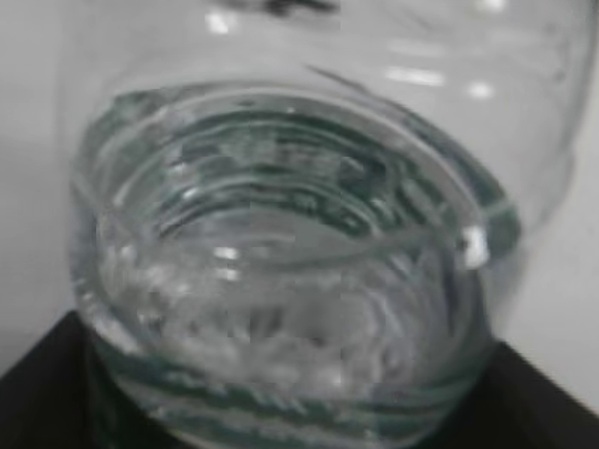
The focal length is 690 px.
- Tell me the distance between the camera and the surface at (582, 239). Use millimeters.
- In this image, the depth of the surface at (582, 239) is roughly 233 mm.
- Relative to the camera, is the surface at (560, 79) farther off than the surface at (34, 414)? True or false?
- true
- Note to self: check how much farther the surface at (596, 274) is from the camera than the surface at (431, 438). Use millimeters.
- From the camera, the surface at (596, 274) is more distant than the surface at (431, 438) by 102 mm.
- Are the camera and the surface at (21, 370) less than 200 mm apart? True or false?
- true
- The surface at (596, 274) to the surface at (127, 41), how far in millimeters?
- The Euclidean distance from the surface at (596, 274) to the surface at (127, 41) measures 192 mm.
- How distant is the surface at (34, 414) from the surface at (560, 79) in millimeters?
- distance from the surface at (560, 79) to the surface at (34, 414) is roughly 273 mm
